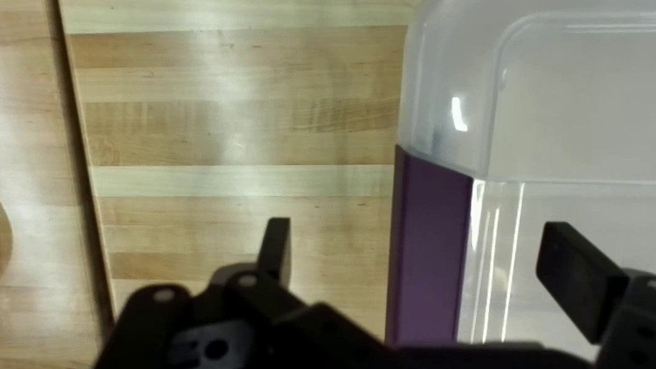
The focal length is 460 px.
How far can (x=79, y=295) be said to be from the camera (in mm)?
419

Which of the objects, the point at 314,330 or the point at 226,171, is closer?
the point at 314,330

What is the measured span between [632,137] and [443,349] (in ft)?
0.503

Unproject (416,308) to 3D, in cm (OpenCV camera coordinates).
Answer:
(4.2, 5.9, 21.5)

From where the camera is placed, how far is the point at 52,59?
35.8cm

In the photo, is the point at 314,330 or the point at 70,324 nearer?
the point at 314,330

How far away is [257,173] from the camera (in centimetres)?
37.4

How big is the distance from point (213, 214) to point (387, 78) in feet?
0.600

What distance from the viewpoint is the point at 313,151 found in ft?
1.197

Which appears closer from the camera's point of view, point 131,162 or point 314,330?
point 314,330

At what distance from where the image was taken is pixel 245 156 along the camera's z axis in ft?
1.215

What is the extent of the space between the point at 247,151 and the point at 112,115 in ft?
0.366

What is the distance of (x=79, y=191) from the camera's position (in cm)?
39.0

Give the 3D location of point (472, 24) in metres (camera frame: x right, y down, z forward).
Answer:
(0.058, -0.065, 0.184)

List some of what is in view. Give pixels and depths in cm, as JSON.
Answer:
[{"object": "translucent lid", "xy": [612, 106], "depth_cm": 18.9}, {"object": "tabletop", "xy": [234, 113], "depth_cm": 36.0}]

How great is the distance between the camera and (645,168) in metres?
0.194

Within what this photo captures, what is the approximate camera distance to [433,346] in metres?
0.095

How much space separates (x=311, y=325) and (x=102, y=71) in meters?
0.339
